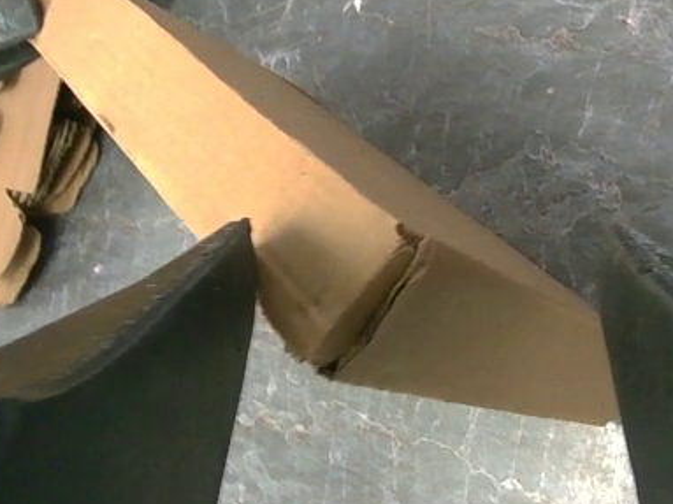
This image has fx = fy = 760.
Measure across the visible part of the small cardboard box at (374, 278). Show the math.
Actual size ≈ 20.1 cm
Endpoints: (43, 31), (559, 417)
Size in the image = √((559 - 43)² + (417 - 31)²) = 644 px
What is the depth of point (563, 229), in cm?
26.9
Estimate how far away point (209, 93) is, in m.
0.18
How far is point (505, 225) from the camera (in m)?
0.28
